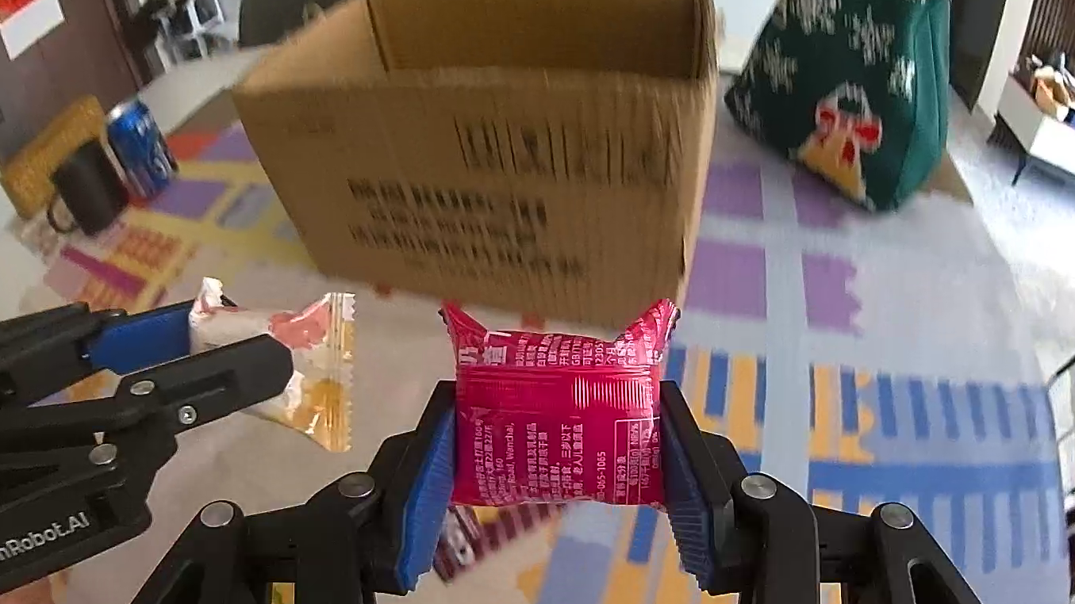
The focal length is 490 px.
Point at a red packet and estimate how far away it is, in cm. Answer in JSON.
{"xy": [557, 414], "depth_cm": 9.4}
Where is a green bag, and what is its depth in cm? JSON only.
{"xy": [858, 49], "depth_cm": 25.4}
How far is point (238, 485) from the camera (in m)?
0.205
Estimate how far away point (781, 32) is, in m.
0.287
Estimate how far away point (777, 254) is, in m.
0.293
